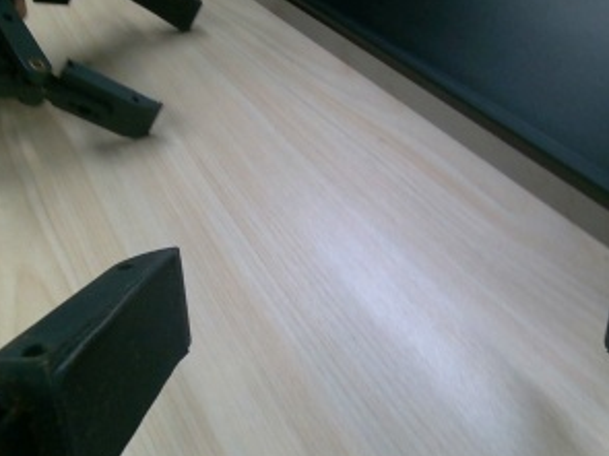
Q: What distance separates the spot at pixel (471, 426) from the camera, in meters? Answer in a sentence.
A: Along the camera's viewing axis, the spot at pixel (471, 426) is 0.113 meters out.
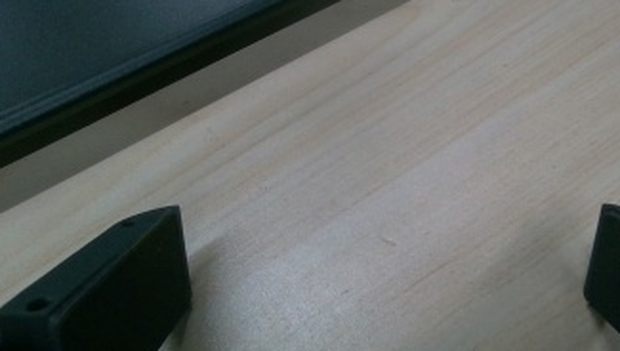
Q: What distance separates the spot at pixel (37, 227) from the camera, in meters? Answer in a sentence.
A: Along the camera's viewing axis, the spot at pixel (37, 227) is 0.121 meters out.
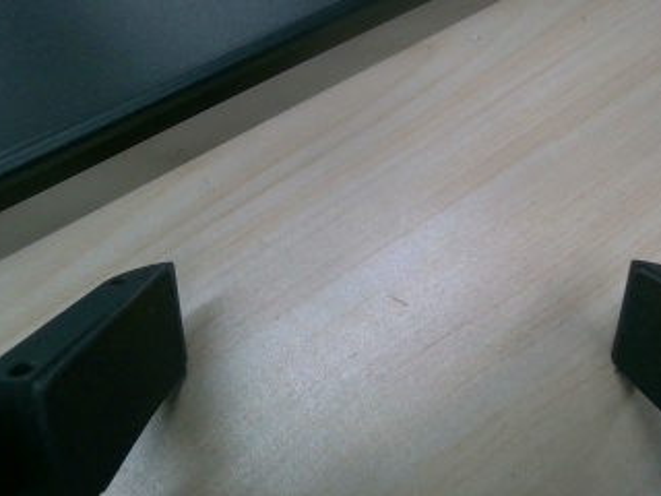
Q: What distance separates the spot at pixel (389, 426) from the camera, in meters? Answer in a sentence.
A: Along the camera's viewing axis, the spot at pixel (389, 426) is 0.099 meters out.
